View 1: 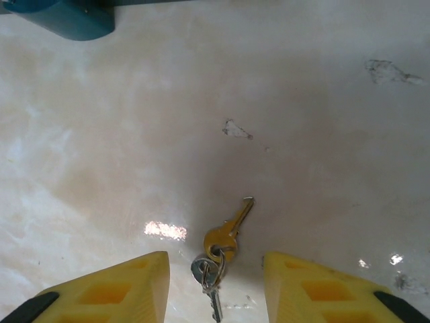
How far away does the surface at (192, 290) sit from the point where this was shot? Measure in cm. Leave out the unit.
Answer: 11.4
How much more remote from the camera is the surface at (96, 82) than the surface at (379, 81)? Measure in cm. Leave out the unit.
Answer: 2.8
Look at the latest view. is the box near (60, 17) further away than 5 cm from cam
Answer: Yes
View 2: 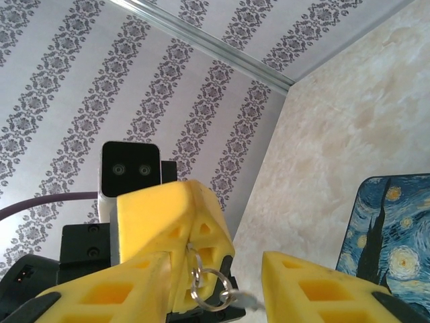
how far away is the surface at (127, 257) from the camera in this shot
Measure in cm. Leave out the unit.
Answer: 9.9
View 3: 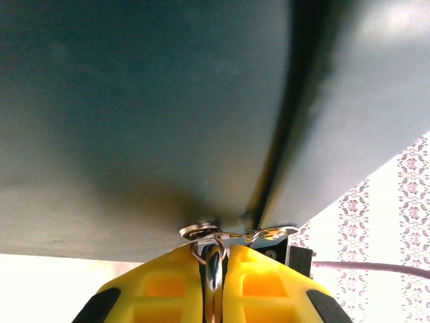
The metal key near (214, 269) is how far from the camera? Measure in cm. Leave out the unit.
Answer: 6.8
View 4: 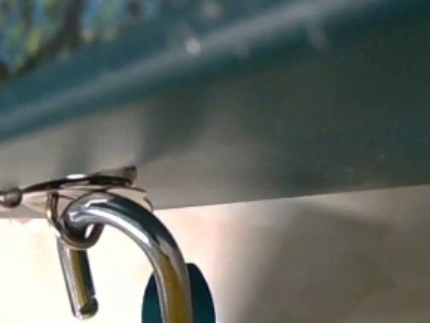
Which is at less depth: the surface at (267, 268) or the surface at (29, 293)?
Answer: surface at (267, 268)
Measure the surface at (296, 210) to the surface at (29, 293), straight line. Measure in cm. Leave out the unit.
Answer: 10.1
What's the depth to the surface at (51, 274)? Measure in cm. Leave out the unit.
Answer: 16.6
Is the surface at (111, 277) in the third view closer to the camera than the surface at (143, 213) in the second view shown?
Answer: No
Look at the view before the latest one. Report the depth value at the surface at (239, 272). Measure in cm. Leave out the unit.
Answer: 7.1
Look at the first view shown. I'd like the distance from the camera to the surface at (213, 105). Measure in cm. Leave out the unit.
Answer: 9.9
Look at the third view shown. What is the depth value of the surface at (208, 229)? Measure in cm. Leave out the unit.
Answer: 8.1
